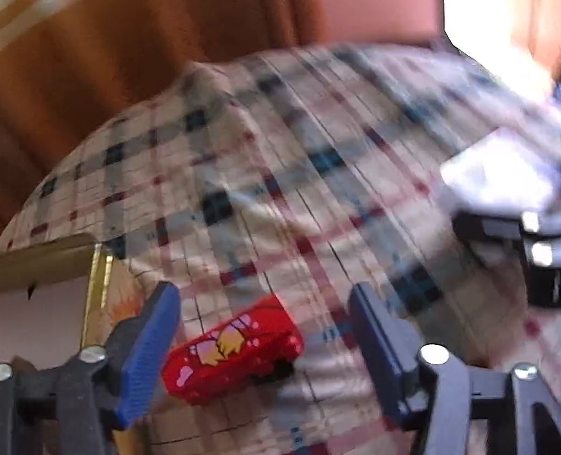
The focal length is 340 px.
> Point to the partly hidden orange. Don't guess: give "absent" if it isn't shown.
absent
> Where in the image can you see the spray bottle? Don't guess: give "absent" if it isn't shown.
absent
> Camera-to-spot at pixel (x=239, y=15) range in cm?
49.7 centimetres
> The spot at pixel (x=223, y=151) is how far from the spot at pixel (x=11, y=168) in cm?
51.4 centimetres
> How far does the camera sit from the red toy block in cm? Don't guess: give "absent" if it isn't shown.
13.0 centimetres
